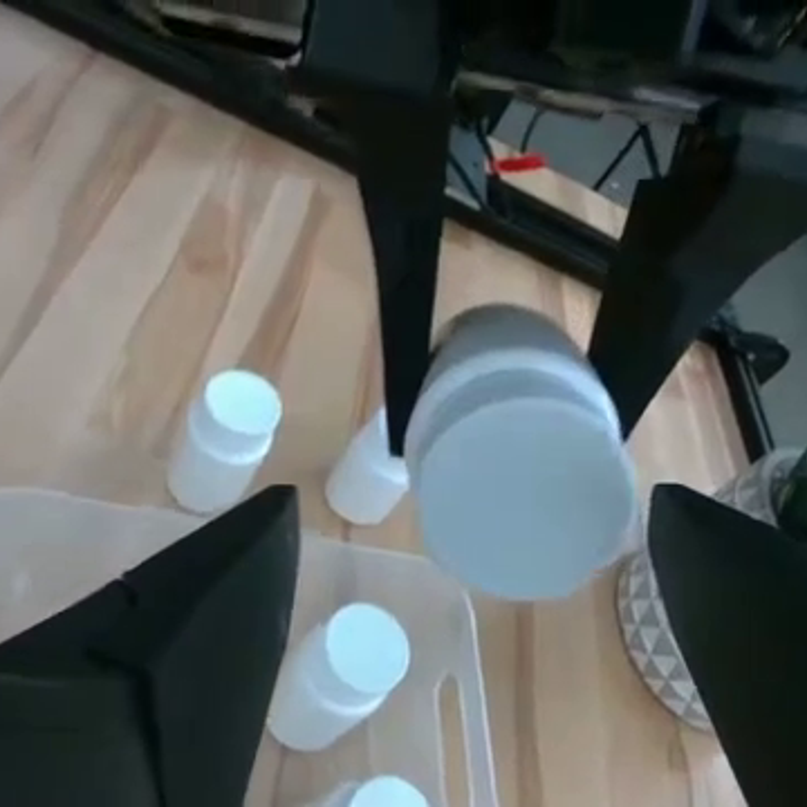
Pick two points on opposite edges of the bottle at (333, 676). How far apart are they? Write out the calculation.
Physical size ≈ 3.8 cm
Opposite edges: (300, 643), (370, 713)
Apparent size = √((370 − 300)² + (713 − 643)²) = 99 px
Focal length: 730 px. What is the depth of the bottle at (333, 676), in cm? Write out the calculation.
Depth = focal length × physical size / apparent size = 730 × 3.8 / 99 = 28.0 cm
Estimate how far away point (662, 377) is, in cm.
15.1
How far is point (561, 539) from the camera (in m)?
0.12
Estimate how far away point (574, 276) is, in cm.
67.7
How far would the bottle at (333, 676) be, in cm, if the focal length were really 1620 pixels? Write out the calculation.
Depth = focal length × physical size / apparent size = 1620 × 3.8 / 99 = 62.2 cm
